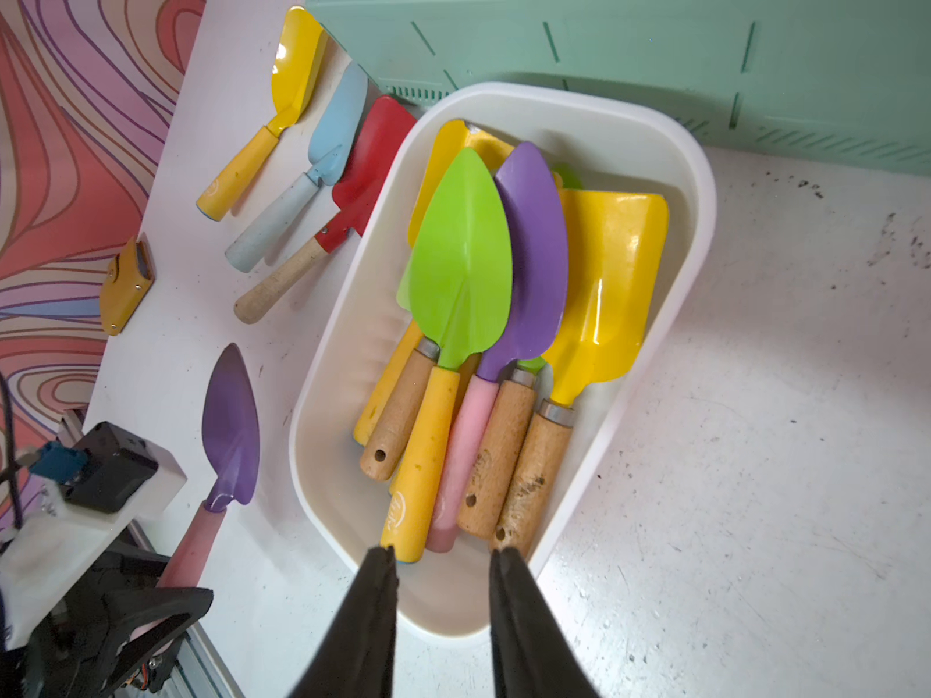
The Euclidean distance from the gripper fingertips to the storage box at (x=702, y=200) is 0.149 m.
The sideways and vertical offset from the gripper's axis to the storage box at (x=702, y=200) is 0.094 m right and 0.069 m up.
